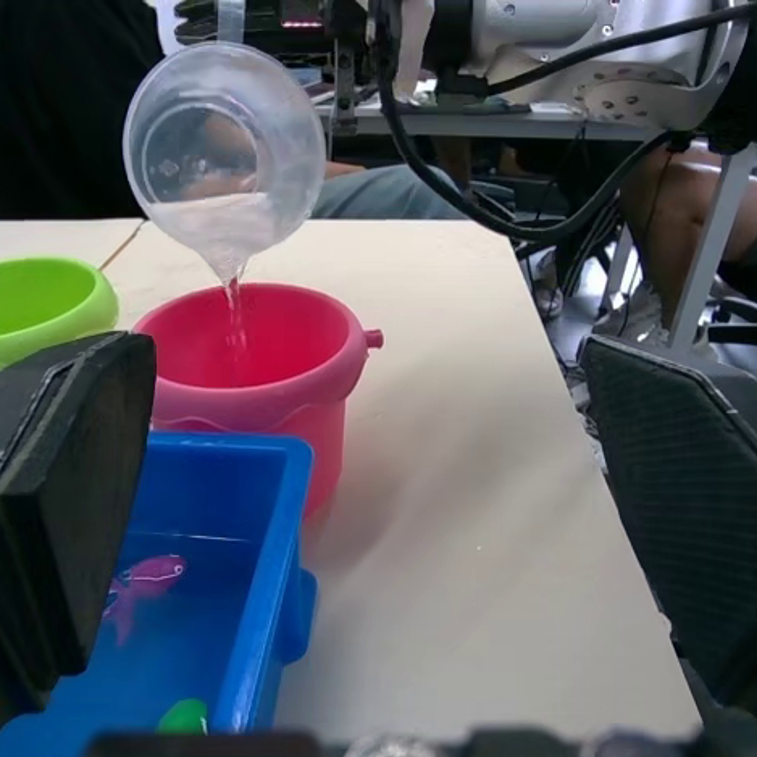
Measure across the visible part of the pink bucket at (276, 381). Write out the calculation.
True size ≈ 10.9 cm
Opposite edges: (153, 310), (344, 421)
Size in the image = √((344 - 153)² + (421 - 310)²) = 221 px
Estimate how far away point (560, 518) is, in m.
0.314
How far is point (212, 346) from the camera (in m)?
0.340
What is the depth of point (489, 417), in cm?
38.4
